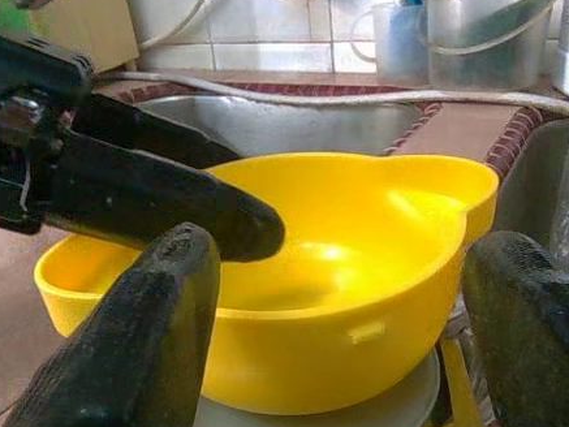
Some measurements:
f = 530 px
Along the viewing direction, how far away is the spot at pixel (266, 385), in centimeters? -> Its depth is about 13.4 cm.
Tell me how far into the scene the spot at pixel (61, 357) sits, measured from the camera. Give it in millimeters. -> Its depth is about 65 mm.
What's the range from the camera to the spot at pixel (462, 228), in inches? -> Roughly 6.3 in from the viewpoint.
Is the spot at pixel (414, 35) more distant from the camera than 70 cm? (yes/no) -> No.
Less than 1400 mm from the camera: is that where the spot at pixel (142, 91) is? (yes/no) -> Yes.
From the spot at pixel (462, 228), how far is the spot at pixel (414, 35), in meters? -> It's about 0.424 m.
